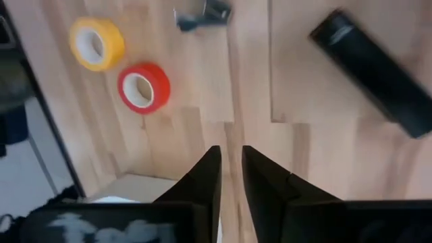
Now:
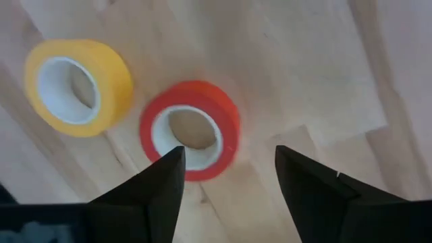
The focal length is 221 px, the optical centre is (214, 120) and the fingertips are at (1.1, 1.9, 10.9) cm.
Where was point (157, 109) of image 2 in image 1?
[129, 71]
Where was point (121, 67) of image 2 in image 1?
[121, 41]
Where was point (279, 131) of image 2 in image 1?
[187, 105]
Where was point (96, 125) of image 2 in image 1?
[99, 68]
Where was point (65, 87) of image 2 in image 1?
[89, 43]
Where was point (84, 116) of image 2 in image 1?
[95, 59]
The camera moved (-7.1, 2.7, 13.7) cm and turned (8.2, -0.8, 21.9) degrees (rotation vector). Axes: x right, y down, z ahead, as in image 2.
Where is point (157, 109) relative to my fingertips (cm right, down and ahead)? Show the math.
In image 1: (129, 71)
Lens distortion: small
With the camera's turn undone = (129, 71) rotated by (-8.2, 0.8, -21.9) degrees = (127, 137)
Shift in x = 127 - 157 = -30 px
Pixels from centre = 127 - 214 = -87 px
Depth = (focal length * move right - pixels from centre * move ahead) / shift = (221 * (-7.1) - (-87) * 13.7) / (-30) = (-1569.1 - (-1191.9)) / (-30) = -377.2 / (-30) = 12.6 cm
Right of the camera = (x - centre x) * depth / focal length = (157 - 214) * 12.6 / 221 = -3.2 cm
Down from the camera = (y - centre y) * depth / focal length = (109 - 120) * 12.6 / 221 = -0.6 cm
Offset = (right, down, depth) - fingertips = (-3.2, -0.6, 12.6) - (1.1, 1.9, 10.9) = (-4.3, -2.5, 1.7) cm
Between the fingers? no
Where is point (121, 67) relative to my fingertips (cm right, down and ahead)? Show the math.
In image 1: (121, 41)
Lens distortion: small
With the camera's turn undone = (121, 41) rotated by (-8.2, 0.8, -21.9) degrees = (111, 113)
Shift in y = 113 - 67 = 46 px
Pixels from centre = 113 - 120 = -7 px
Depth = (focal length * move down - pixels from centre * move ahead) / shift = (221 * 2.7 - (-7) * 13.7) / 46 = (596.7 - (-95.9)) / 46 = 692.6 / 46 = 15.1 cm
Right of the camera = (x - centre x) * depth / focal length = (121 - 214) * 15.1 / 221 = -6.4 cm
Down from the camera = (y - centre y) * depth / focal length = (67 - 120) * 15.1 / 221 = -3.6 cm
Offset = (right, down, depth) - fingertips = (-6.4, -3.6, 15.1) - (1.1, 1.9, 10.9) = (-7.5, -5.5, 4.2) cm
Between the fingers? no
